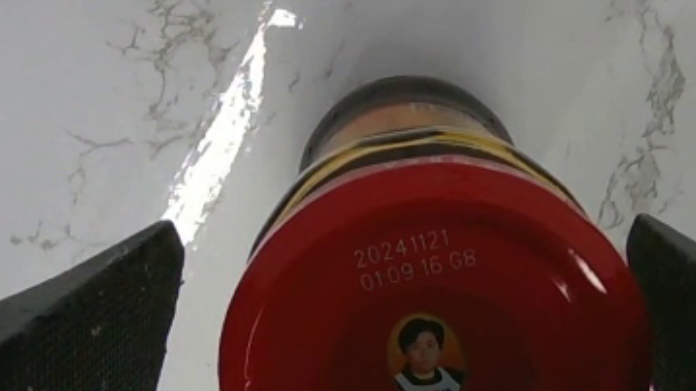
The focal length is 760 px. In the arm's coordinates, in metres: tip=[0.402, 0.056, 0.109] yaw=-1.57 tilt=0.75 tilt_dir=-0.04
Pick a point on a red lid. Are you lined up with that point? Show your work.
Red lid: at (439, 347)
Spot straight below the gripper: (399, 236)
Offset right in the picture ~ 0.004 m
Offset up in the picture ~ -0.006 m
Picture right, in the arm's axes = (cos(yaw), sin(yaw)) = (cos(-1.57), sin(-1.57)) = (0.001, -1.000)
Picture up, in the arm's axes = (-sin(yaw), cos(yaw)) = (1.000, 0.001)
Move = offset right * picture right + offset up * picture up = 0.004 * (0.001, -1.000) + (-0.006) * (1.000, 0.001) = (-0.006, -0.004) m
Goal = tip + move = (0.402, 0.056) + (-0.006, -0.004) = (0.396, 0.052) m
Distance to move = sqrt((-0.006)**2 + (-0.004)**2) = 0.007 m
Lined up (within 0.02 m)? 0.007 < 0.02, so yes
